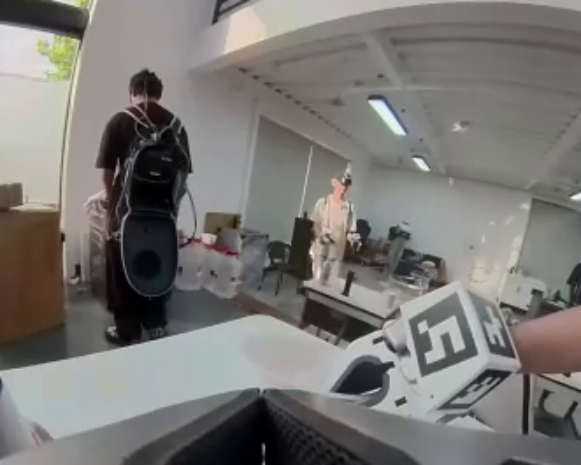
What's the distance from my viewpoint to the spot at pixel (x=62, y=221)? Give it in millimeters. 2006 millimeters
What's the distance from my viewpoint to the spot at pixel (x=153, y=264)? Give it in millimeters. 1301 millimeters
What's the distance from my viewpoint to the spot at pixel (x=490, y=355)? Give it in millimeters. 144 millimeters
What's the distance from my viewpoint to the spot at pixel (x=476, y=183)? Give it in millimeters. 4570 millimeters
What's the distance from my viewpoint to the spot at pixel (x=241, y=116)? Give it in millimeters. 3452 millimeters
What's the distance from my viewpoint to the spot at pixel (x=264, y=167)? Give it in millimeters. 4078 millimeters
